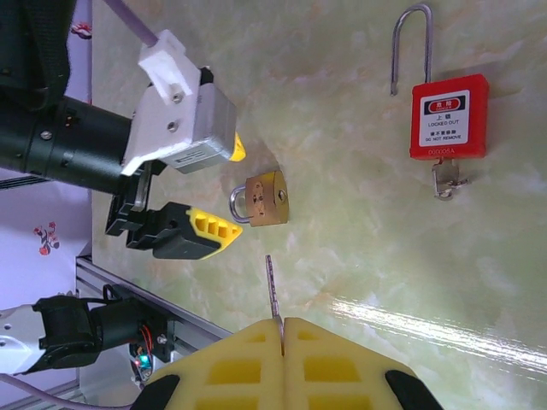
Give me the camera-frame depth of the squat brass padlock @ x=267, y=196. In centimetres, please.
29.6

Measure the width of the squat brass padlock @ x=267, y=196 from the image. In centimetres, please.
4.7

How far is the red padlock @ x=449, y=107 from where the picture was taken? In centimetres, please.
19.2

